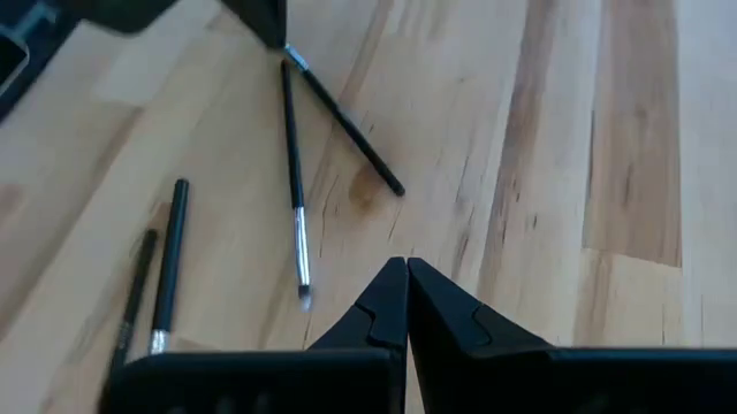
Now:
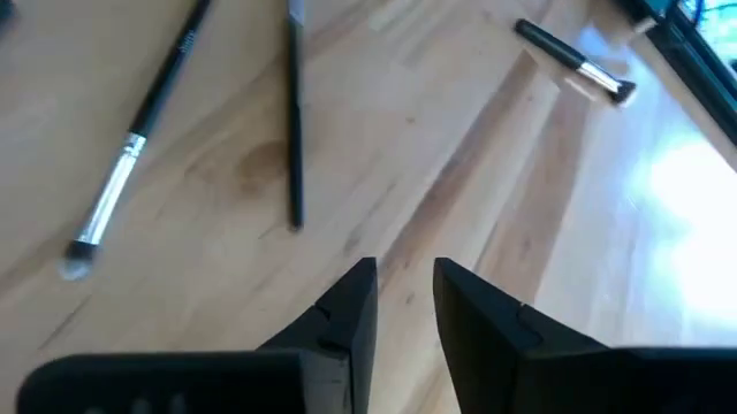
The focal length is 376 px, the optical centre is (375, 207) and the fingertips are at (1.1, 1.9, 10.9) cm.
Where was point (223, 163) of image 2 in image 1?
[341, 198]
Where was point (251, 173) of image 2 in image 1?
[361, 194]
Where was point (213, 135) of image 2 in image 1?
[325, 181]
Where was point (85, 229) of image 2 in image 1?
[301, 277]
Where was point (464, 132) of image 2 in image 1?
[516, 62]
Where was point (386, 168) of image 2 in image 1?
[458, 129]
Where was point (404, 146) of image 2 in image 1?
[466, 104]
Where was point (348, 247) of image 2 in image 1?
[460, 206]
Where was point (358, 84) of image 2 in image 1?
[403, 82]
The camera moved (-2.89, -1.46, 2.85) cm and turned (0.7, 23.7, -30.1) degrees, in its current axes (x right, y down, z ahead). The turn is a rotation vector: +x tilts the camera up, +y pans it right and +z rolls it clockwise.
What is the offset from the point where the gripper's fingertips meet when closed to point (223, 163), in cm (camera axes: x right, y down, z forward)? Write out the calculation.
In image 1: (341, 198)
Lens distortion: small
Corrected for the turn = (341, 198) rotated by (-0.7, -23.7, 30.1) degrees = (186, 140)
Disparity in x = 186 - 223 = -37 px
Pixels from centre = 186 - 375 = -189 px
Depth = (focal length * move right - pixels from centre * move ahead) / disparity = (376 * (-2.89) - (-189) * 2.85) / (-37) = (-1086.64 - (-538.65)) / (-37) = -547.99 / (-37) = 14.8 cm
Right of the camera = (x - centre x) * depth / focal length = (223 - 375) * 14.8 / 376 = -6.0 cm
Down from the camera = (y - centre y) * depth / focal length = (163 - 207) * 14.8 / 376 = -1.7 cm
From the fingertips = (right, down, depth) - fingertips = (-6.0, -1.7, 14.8) - (1.1, 1.9, 10.9) = (-7.1, -3.6, 3.9) cm
If I closed now, would that point be between the fingertips? no
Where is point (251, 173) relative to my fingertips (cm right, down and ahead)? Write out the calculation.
In image 1: (361, 194)
Lens distortion: small
Corrected for the turn = (361, 194) rotated by (-0.7, -23.7, 30.1) degrees = (210, 148)
Disparity in x = 210 - 251 = -41 px
Pixels from centre = 210 - 375 = -165 px
Depth = (focal length * move right - pixels from centre * move ahead) / disparity = (376 * (-2.89) - (-165) * 2.85) / (-41) = (-1086.64 - (-470.25)) / (-41) = -616.39 / (-41) = 15.0 cm
Right of the camera = (x - centre x) * depth / focal length = (251 - 375) * 15.0 / 376 = -4.9 cm
Down from the camera = (y - centre y) * depth / focal length = (173 - 207) * 15.0 / 376 = -1.4 cm
From the fingertips = (right, down, depth) - fingertips = (-4.9, -1.4, 15.0) - (1.1, 1.9, 10.9) = (-6.0, -3.3, 4.1) cm
If I closed now, would that point be between the fingertips? no
